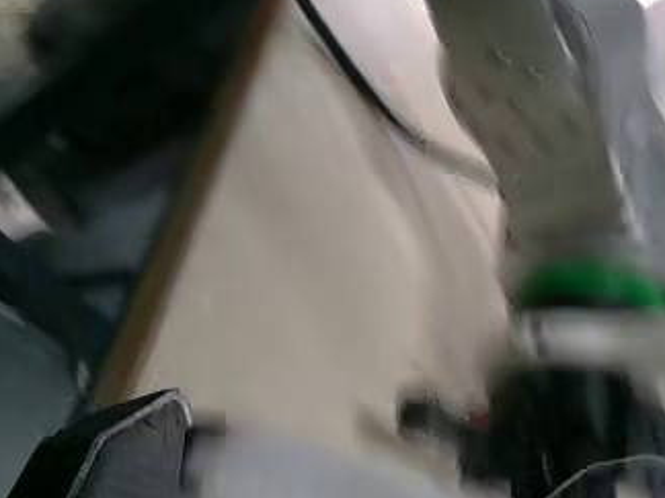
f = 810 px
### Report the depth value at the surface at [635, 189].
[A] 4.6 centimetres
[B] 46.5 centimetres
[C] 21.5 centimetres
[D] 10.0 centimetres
C

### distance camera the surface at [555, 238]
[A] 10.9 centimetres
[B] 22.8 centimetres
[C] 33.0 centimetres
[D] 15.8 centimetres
B

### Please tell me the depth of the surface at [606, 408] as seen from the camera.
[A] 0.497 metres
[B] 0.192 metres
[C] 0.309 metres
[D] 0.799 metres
B

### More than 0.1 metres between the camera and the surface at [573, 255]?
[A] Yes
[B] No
A

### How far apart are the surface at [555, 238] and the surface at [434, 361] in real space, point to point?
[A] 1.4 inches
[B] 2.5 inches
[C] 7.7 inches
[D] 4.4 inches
D

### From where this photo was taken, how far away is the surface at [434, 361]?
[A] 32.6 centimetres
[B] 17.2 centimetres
A

